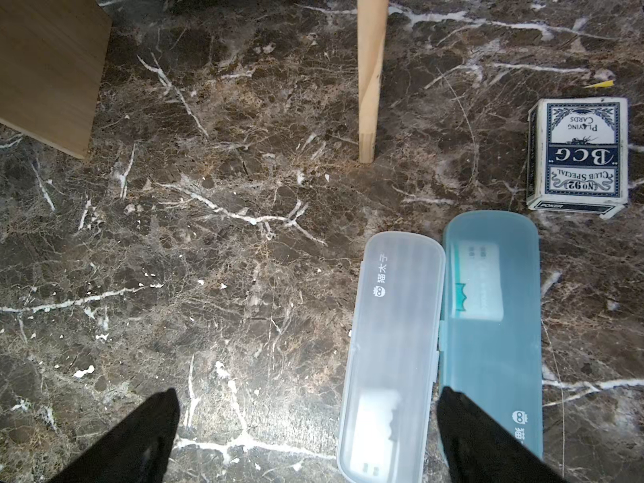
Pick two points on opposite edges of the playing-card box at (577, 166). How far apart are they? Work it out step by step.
True size ≈ 9.5 cm
Edges: (577, 98), (577, 211)
Size in pixels = 211 − 98 = 113 px
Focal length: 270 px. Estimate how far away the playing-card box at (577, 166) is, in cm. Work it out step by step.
Distance = focal length × true size / size in pixels = 270 × 9.5 / 113 = 22.7 cm
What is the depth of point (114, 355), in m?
0.33
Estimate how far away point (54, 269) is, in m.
0.36
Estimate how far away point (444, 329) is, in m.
0.25
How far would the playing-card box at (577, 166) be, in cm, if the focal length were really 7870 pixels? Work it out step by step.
Distance = focal length × true size / size in pixels = 7870 × 9.5 / 113 = 661.6 cm
